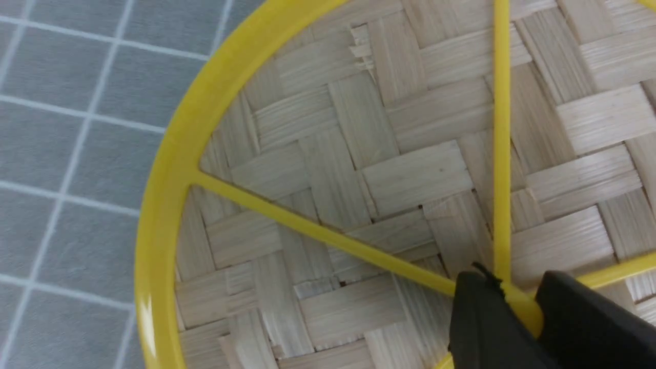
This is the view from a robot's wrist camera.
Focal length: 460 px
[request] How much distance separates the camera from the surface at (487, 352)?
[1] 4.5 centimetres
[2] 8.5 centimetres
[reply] [2]
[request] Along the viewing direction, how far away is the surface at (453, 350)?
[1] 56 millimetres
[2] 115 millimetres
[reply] [2]
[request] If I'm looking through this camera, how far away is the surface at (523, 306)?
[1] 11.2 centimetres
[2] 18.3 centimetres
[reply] [1]
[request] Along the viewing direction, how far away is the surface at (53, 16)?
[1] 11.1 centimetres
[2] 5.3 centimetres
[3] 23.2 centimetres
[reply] [3]
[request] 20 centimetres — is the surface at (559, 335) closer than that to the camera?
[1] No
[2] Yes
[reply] [2]
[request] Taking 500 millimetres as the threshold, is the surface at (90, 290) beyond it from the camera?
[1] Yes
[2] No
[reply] [2]
